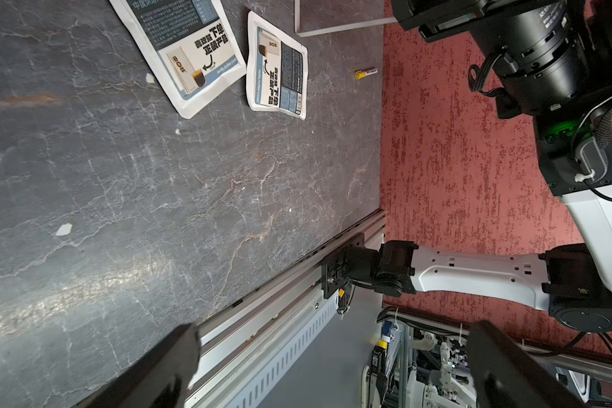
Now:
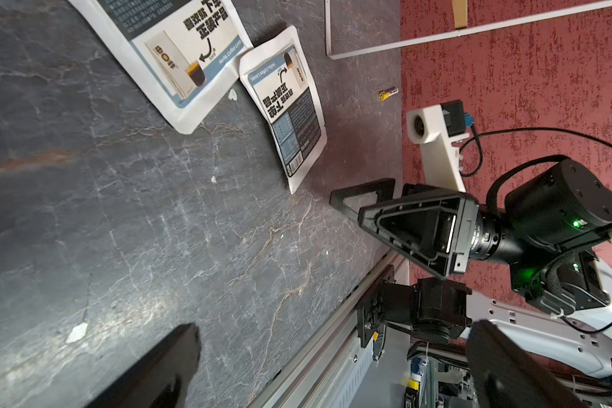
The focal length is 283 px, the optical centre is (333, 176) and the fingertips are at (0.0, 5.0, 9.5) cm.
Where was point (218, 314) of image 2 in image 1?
[180, 241]
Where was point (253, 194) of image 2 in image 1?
[215, 148]
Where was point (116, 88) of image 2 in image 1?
[92, 50]
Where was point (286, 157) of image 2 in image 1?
[247, 120]
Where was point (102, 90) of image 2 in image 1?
[81, 51]
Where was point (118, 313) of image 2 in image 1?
[96, 222]
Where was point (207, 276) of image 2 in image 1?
[171, 208]
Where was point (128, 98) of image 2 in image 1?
[103, 59]
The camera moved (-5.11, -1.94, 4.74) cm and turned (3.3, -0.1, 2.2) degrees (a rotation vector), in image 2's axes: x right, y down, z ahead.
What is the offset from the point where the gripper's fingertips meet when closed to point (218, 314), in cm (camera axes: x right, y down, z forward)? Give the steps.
Match in image 1: (180, 241)
Lens distortion: small
Corrected for the turn = (180, 241) rotated by (-3.3, 0.1, -2.2) degrees = (181, 264)
Disparity in y = 264 - 314 = -50 px
Pixels from centre = 264 - 176 = 88 px
Depth = (focal length · move down - pixels from centre · move ahead) / disparity = (283 · (-1.94) - 88 · 4.74) / (-50) = (-549.02 - 417.12) / (-50) = -966.14 / (-50) = 19.3 cm
Right of the camera ≈ -7.9 cm
Down from the camera ≈ 8.9 cm
From the fingertips = (right, down, depth) - fingertips = (-7.9, 8.9, 19.3) - (0.0, 5.0, 9.5) = (-7.9, 3.9, 9.8) cm
Is that point where the fingertips would close? no
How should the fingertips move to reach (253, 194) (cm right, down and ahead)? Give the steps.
Match in image 1: (215, 148)
Lens distortion: small
Corrected for the turn = (215, 148) rotated by (-3.3, 0.1, -2.2) degrees = (215, 169)
Disparity in x = 215 - 253 = -38 px
Pixels from centre = 215 - 333 = -118 px
Depth = (focal length · move right - pixels from centre · move ahead) / disparity = (283 · (-5.11) - (-118) · 4.74) / (-38) = (-1446.13 - (-559.32)) / (-38) = -886.81 / (-38) = 23.3 cm
Right of the camera = (x - centre x) · depth / focal length = (253 - 333) · 23.3 / 283 = -6.6 cm
Down from the camera = (y - centre y) · depth / focal length = (194 - 176) · 23.3 / 283 = 1.5 cm
From the fingertips = (right, down, depth) - fingertips = (-6.6, 1.5, 23.3) - (0.0, 5.0, 9.5) = (-6.6, -3.5, 13.8) cm
Is that point where the fingertips would close? no
